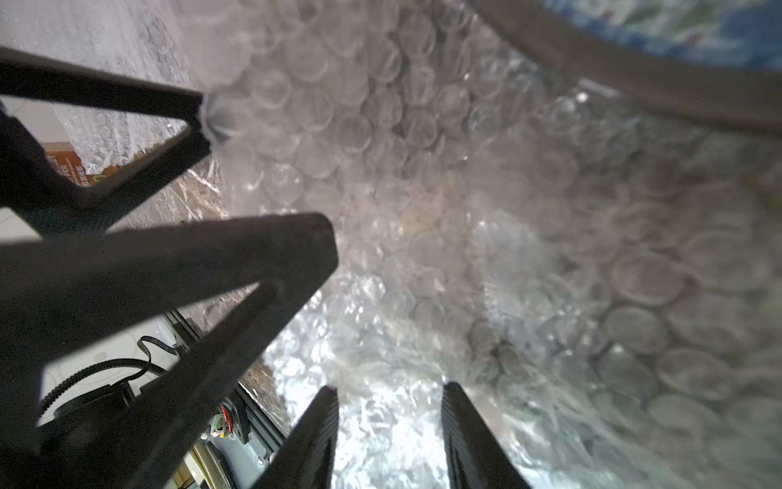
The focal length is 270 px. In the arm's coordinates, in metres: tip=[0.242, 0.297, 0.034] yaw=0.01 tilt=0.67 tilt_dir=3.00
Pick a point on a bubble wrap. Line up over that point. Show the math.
Bubble wrap: pixel (560, 231)
Where the gripper would land: (425, 358)
Offset right in the picture ~ 0.037 m
Offset up in the picture ~ 0.059 m
Picture right, in the arm's axes = (cos(yaw), sin(yaw)) = (cos(0.01), sin(0.01)) = (1.000, 0.010)
Picture up, in the arm's axes = (-sin(yaw), cos(yaw)) = (-0.010, 1.000)
Move = offset right * picture right + offset up * picture up = 0.037 * (1.000, 0.010) + 0.059 * (-0.010, 1.000) = (0.036, 0.059) m
Target = tip + move = (0.242, 0.297) + (0.036, 0.059) = (0.278, 0.356) m
Length of the move = sqrt(0.036**2 + 0.059**2) = 0.069 m
Lined up before the move (within 0.02 m)? 0.069 >= 0.02, so no
